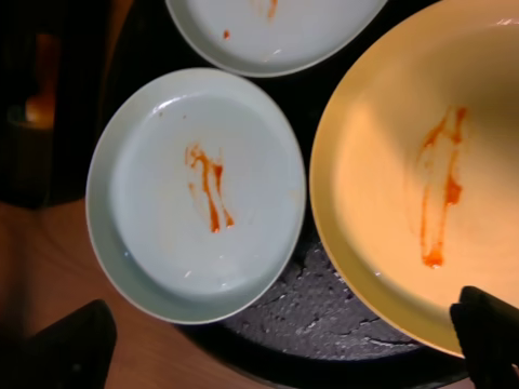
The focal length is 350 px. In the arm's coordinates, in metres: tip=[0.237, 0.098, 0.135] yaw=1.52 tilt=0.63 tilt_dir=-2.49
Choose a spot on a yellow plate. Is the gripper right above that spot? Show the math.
Yellow plate: at (483, 190)
Where the gripper would land: (368, 258)
Offset right in the image ≈ 0.062 m
Offset up in the image ≈ 0.040 m
Image right, in the arm's axes = (cos(yaw), sin(yaw)) = (cos(1.52), sin(1.52)) = (0.051, 0.999)
Image up, in the arm's axes = (-sin(yaw), cos(yaw)) = (-0.999, 0.051)
Move = offset right × image right + offset up × image up = 0.062 × (0.051, 0.999) + 0.040 × (-0.999, 0.051) = (-0.037, 0.064) m
Target = tip + move = (0.237, 0.098) + (-0.037, 0.064) = (0.200, 0.162) m
Length of the move = √((-0.037)² + 0.064²) = 0.074 m
Lined up (within 0.02 m)? 0.074 ≥ 0.02, so no
